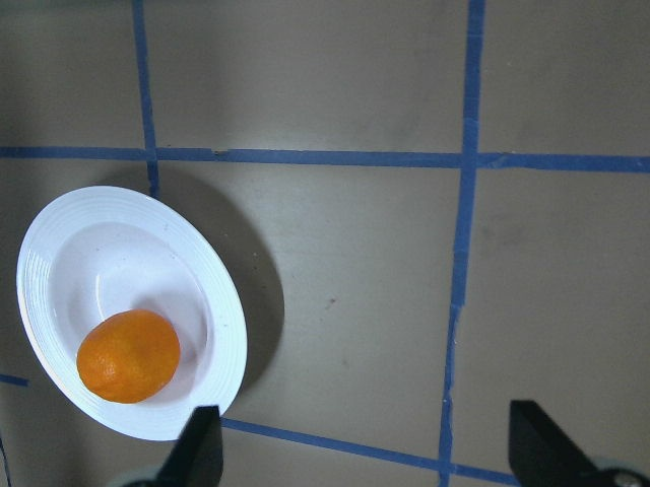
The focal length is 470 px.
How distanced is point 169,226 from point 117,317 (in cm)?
9.3

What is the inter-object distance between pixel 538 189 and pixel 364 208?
116 millimetres

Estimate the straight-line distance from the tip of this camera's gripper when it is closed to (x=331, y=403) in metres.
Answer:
0.242

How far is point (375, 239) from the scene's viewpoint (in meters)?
0.344

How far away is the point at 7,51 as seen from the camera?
393 millimetres

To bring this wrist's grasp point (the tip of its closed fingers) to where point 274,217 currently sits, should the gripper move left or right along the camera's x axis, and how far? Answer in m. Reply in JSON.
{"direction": "left", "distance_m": 0.052}

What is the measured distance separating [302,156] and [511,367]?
8.44 inches

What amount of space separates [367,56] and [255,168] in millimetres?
114

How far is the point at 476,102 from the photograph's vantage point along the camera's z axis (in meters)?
0.302

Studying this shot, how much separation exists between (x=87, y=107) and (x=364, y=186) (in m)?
0.237

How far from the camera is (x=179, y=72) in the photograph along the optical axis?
35.4 centimetres

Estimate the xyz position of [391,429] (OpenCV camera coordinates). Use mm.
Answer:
(52, 150, 380)

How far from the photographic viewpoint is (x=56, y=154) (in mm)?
406

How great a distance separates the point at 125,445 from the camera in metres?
0.474

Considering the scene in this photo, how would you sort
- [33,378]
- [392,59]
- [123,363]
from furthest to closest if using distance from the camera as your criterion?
[33,378], [123,363], [392,59]

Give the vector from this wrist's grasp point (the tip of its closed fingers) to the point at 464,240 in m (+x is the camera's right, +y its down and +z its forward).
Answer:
(0.083, -0.059, 0.166)

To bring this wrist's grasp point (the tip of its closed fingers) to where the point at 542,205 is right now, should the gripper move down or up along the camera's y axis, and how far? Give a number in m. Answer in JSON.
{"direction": "up", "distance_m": 0.082}

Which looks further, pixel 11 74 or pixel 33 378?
pixel 33 378

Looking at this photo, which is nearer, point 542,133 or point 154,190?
point 542,133

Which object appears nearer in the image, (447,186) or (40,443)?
(447,186)

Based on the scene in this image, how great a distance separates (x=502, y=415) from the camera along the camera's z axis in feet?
1.149

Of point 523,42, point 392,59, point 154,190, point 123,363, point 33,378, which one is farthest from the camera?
point 33,378

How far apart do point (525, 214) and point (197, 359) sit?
0.926 ft

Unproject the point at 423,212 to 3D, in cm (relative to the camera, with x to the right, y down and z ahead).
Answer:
(6.7, -2.2, 32.9)

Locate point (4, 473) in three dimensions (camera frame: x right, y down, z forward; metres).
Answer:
(-0.374, 0.267, 0.541)

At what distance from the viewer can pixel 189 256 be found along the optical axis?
0.355 meters

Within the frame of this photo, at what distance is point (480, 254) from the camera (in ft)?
1.067
